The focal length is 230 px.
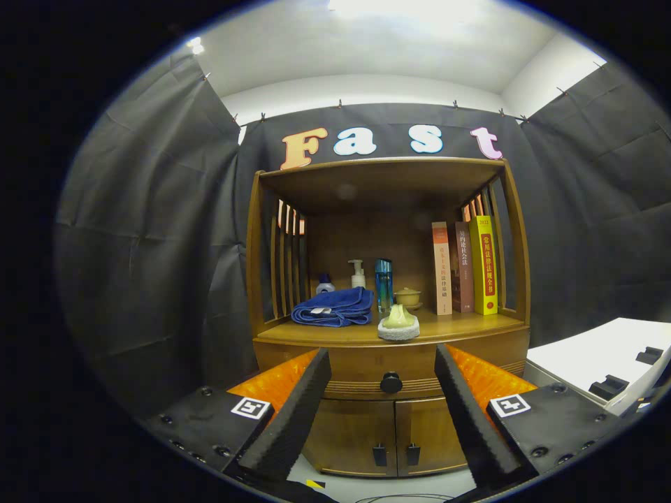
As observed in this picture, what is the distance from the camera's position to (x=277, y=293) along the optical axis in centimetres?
58.1

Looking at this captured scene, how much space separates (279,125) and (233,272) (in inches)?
47.80

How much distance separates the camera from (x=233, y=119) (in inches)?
50.11

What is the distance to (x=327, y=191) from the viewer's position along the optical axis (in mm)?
620

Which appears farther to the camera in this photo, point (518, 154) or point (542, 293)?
point (518, 154)

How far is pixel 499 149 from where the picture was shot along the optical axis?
1.08 meters

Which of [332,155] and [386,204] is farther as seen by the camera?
[332,155]

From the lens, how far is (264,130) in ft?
4.67

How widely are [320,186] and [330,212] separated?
0.23 m

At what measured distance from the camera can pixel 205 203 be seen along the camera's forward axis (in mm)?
1050

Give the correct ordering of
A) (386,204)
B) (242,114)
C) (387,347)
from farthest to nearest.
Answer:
(242,114), (386,204), (387,347)

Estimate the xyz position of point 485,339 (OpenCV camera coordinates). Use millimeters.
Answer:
(277, 193, 335)

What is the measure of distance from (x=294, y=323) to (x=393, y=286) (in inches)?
14.80

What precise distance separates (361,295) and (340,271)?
215mm

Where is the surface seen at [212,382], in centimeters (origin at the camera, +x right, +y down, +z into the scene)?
(-64.3, 69.6, 80.9)

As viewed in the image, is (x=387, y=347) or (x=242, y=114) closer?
(x=387, y=347)

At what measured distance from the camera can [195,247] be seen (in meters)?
0.96

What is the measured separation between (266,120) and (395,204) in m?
1.45

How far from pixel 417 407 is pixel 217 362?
96.6cm

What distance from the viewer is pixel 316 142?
1.35m

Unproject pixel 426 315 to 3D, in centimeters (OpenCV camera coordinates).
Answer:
(24.6, 20.3, 57.1)

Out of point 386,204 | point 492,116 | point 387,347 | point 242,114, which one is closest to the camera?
point 387,347

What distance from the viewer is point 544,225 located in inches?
34.97
